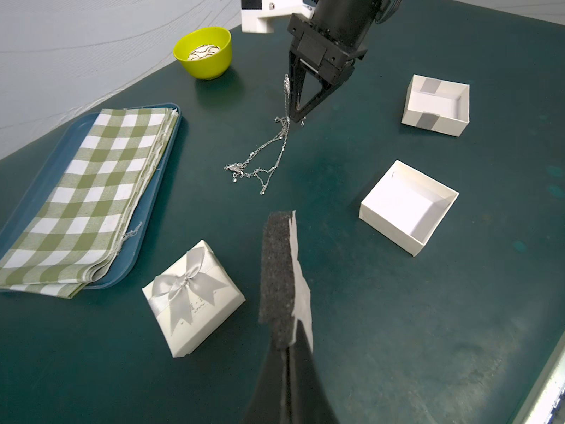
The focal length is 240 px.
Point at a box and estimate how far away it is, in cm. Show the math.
Location: (406, 204)
Endpoints: (385, 235), (427, 176)
Size in the image = √((427 - 385)² + (235 - 176)²) = 72 px
True size ≈ 7.9 cm
Distance = focal length · true size / size in the image = 240 · 7.9 / 72 = 26.3 cm
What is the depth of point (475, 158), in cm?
30.2
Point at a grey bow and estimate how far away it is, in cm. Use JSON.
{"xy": [168, 290], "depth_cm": 22.9}
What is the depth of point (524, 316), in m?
0.21
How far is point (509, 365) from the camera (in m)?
0.20
